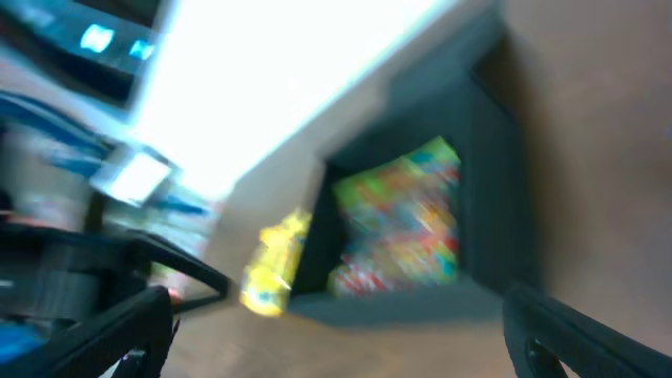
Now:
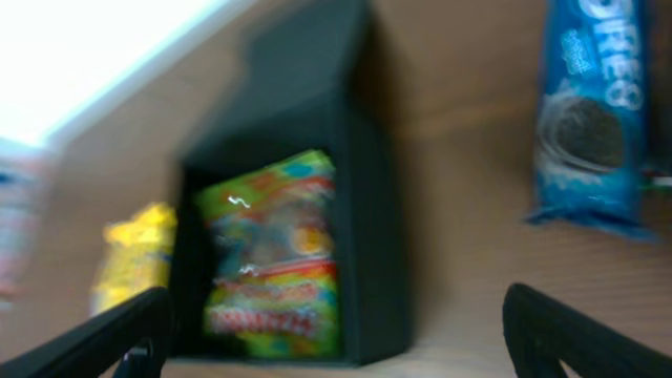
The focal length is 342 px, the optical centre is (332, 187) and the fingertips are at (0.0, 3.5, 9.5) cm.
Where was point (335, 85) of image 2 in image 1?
[462, 71]
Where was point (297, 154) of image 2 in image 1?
[424, 145]
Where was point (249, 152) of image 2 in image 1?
[381, 142]
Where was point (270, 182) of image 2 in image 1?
[398, 170]
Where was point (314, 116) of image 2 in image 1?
[440, 105]
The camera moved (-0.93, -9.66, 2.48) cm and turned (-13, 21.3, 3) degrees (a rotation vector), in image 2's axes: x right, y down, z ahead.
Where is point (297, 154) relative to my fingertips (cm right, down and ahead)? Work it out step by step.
Match in image 1: (424, 145)
Lens distortion: small
Corrected for the turn = (424, 145) rotated by (13, -21.3, -3) degrees = (291, 63)
Disparity in y = 63 - 154 = -91 px
Pixels from centre = 63 - 187 = -124 px
Depth = (focal length × move down - pixels from centre × move ahead) / disparity = (342 × (-9.66) - (-124) × 2.48) / (-91) = (-3303.72 - (-307.52)) / (-91) = -2996.2 / (-91) = 32.9 cm
Right of the camera = (x - centre x) × depth / focal length = (297 - 332) × 32.9 / 342 = -3.4 cm
Down from the camera = (y - centre y) × depth / focal length = (154 - 187) × 32.9 / 342 = -3.2 cm
Offset = (right, down, depth) - fingertips = (-3.4, -3.2, 32.9) - (0.0, 3.5, 9.5) = (-3.4, -6.7, 23.4) cm
Between the fingers? no
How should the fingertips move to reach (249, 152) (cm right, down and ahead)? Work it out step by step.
Match in image 1: (381, 142)
Lens distortion: small
Corrected for the turn = (381, 142) rotated by (13, -21.3, -3) degrees = (246, 57)
Disparity in y = 57 - 152 = -95 px
Pixels from centre = 57 - 187 = -130 px
Depth = (focal length × move down - pixels from centre × move ahead) / disparity = (342 × (-9.66) - (-130) × 2.48) / (-95) = (-3303.72 - (-322.4)) / (-95) = -2981.32 / (-95) = 31.4 cm
Right of the camera = (x - centre x) × depth / focal length = (249 - 332) × 31.4 / 342 = -7.6 cm
Down from the camera = (y - centre y) × depth / focal length = (152 - 187) × 31.4 / 342 = -3.2 cm
Offset = (right, down, depth) - fingertips = (-7.6, -3.2, 31.4) - (0.0, 3.5, 9.5) = (-7.6, -6.7, 21.9) cm
Between the fingers? no
